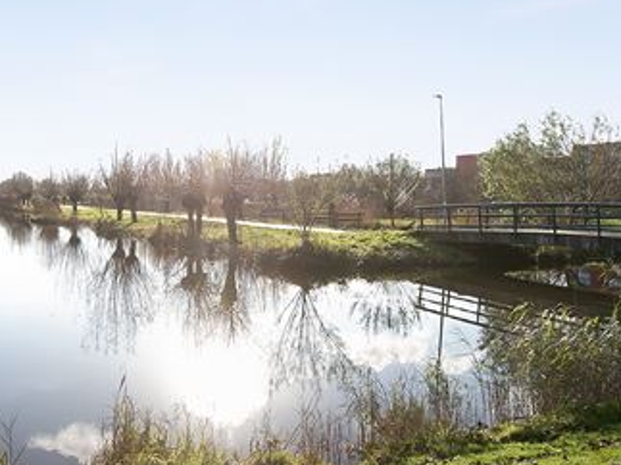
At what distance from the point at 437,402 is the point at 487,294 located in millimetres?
13263

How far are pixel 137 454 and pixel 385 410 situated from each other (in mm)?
4009

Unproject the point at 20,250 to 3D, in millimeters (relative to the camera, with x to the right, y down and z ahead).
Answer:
(-15896, 1021, 38798)

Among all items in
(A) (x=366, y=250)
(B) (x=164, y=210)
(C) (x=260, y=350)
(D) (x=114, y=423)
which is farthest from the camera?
(B) (x=164, y=210)

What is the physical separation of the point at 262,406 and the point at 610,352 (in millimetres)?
5110

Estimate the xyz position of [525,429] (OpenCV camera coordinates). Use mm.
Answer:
(2571, 2389, 9580)

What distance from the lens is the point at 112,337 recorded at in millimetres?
16785

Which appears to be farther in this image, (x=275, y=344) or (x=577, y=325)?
(x=275, y=344)

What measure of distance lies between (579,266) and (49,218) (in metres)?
50.9

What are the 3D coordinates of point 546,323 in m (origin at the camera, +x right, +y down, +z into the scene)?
(3.82, 1.48, 12.88)

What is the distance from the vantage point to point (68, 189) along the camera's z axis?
66.2m

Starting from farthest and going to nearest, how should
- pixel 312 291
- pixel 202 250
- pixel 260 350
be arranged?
1. pixel 202 250
2. pixel 312 291
3. pixel 260 350

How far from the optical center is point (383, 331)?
1811cm

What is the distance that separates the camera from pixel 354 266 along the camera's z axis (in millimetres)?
28476

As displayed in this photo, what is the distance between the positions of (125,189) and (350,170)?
15924 mm

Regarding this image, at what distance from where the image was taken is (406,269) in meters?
28.6

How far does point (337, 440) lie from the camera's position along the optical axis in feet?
32.1

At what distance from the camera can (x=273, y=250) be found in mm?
30431

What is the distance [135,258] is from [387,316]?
1702 centimetres

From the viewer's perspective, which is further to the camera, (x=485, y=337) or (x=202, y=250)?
(x=202, y=250)

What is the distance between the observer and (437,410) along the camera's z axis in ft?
34.9

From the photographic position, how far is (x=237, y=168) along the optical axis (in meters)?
35.9

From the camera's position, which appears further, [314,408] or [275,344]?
[275,344]
